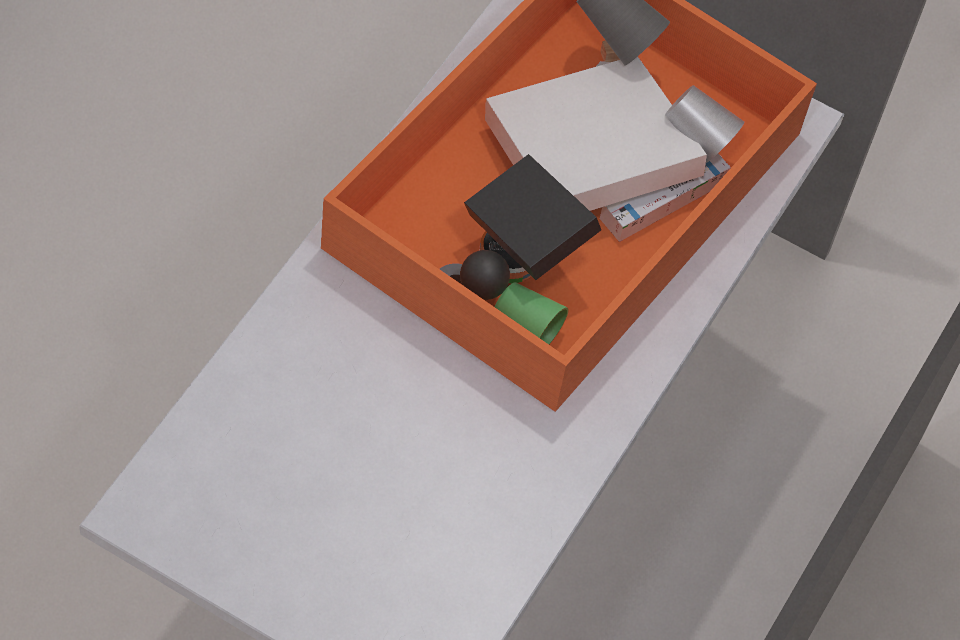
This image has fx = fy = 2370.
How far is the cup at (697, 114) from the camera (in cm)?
331.8
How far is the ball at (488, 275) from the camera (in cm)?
312.8
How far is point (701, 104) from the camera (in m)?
3.267
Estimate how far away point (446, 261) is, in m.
3.248
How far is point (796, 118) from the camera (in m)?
3.340
